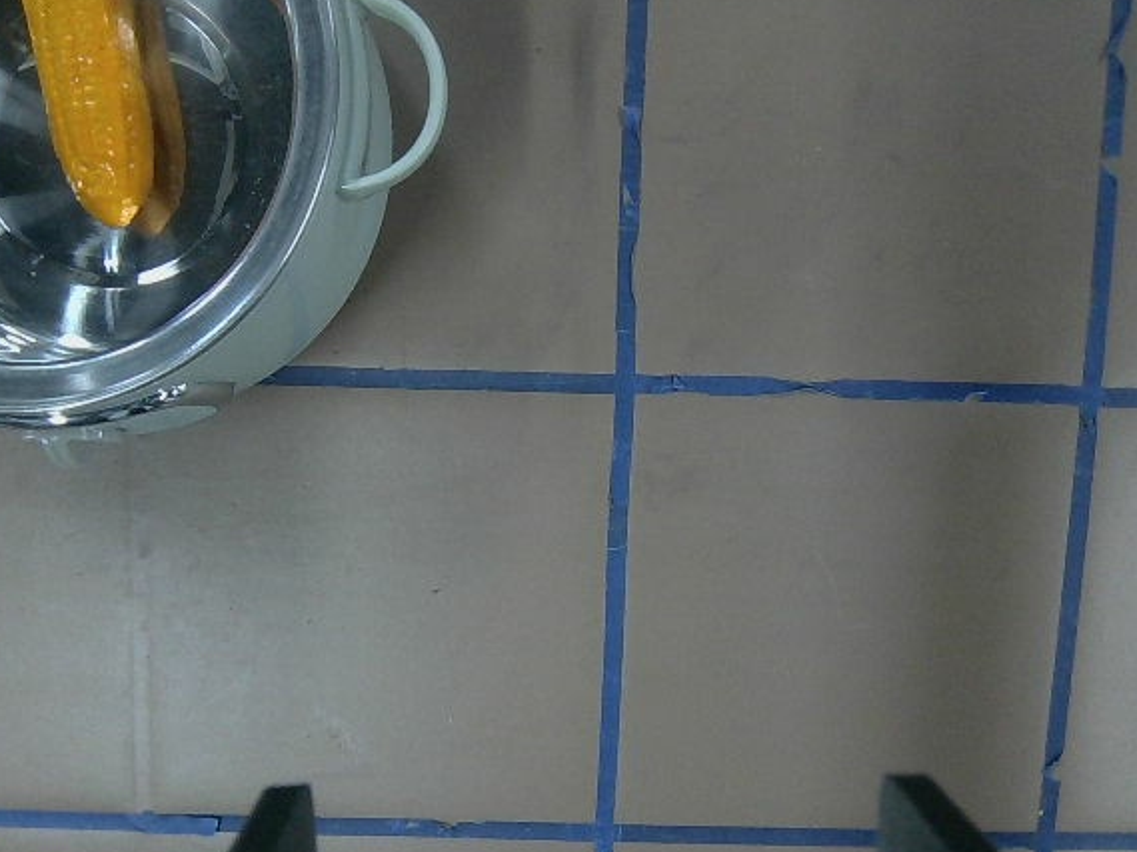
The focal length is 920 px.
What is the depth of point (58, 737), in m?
0.482
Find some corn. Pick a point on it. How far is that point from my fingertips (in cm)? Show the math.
Where the fingertips would meet: at (592, 807), depth ≈ 16.0 cm
Corn: at (80, 25), depth ≈ 36.1 cm
Forward = object depth − fingertip depth = 36.1 − 16.0 = 20.1 cm
Right of the fingertips ≈ -18.7 cm
Down from the fingertips ≈ -23.1 cm
Total distance = √(forward² + right² + down²) = √(20.1² + (-18.7)² + (-23.1)²) = 35.9 cm
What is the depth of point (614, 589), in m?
0.475
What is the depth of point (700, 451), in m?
0.468
